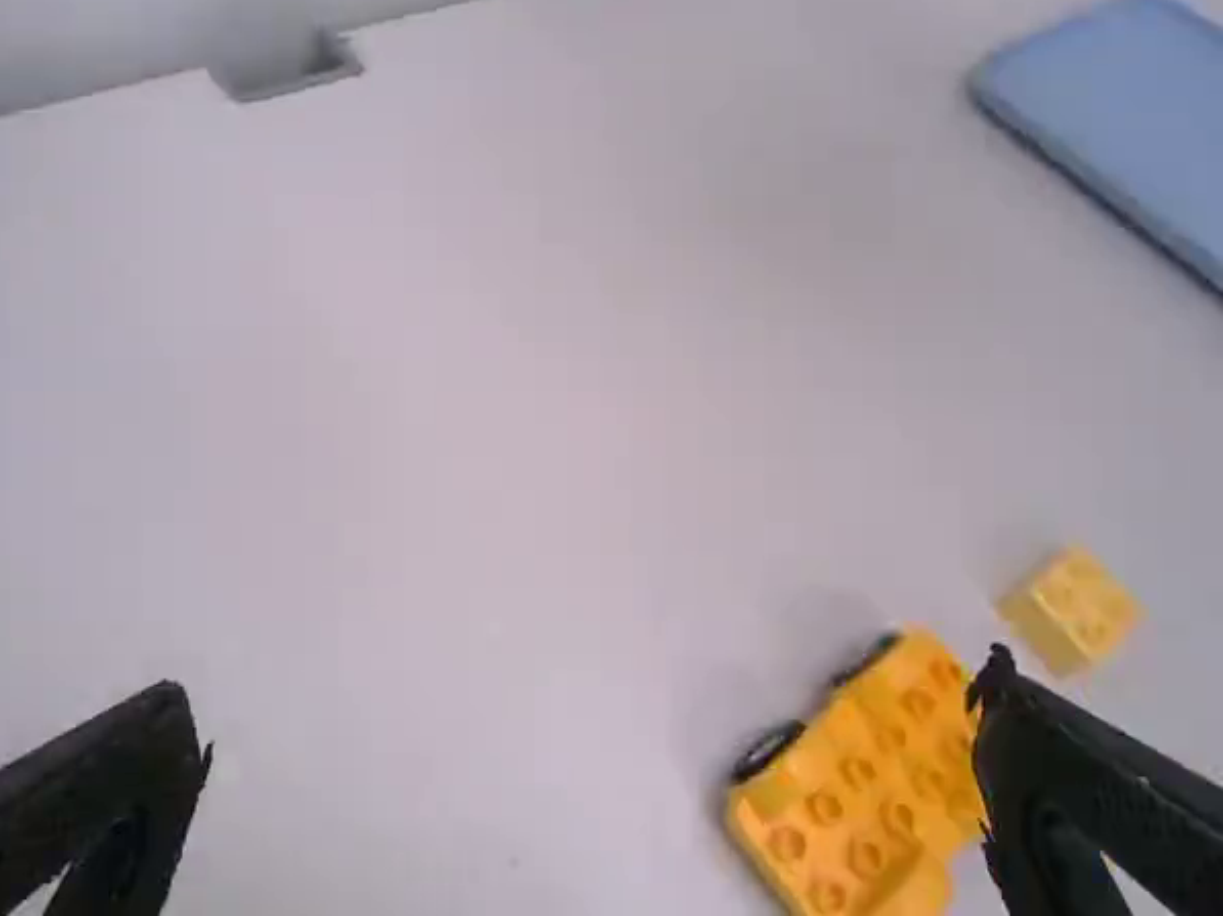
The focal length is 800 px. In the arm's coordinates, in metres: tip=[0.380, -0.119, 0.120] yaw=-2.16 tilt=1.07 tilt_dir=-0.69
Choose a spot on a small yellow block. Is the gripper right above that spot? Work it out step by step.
Small yellow block: at (1070, 609)
Spot straight below the gripper: (487, 869)
Offset right in the image ≈ 0.200 m
Offset up in the image ≈ 0.083 m
Image right, in the arm's axes = (cos(yaw), sin(yaw)) = (cos(-2.16), sin(-2.16)) = (-0.556, -0.831)
Image up, in the arm's axes = (-sin(yaw), cos(yaw)) = (0.831, -0.556)
Move = offset right * image right + offset up * image up = 0.200 * (-0.556, -0.831) + 0.083 * (0.831, -0.556) = (-0.042, -0.212) m
Goal = tip + move = (0.380, -0.119) + (-0.042, -0.212) = (0.338, -0.331) m
Length of the move = sqrt((-0.042)^2 + (-0.212)^2) = 0.216 m
Lined up (within 0.02 m)? 0.216 >= 0.02, so no
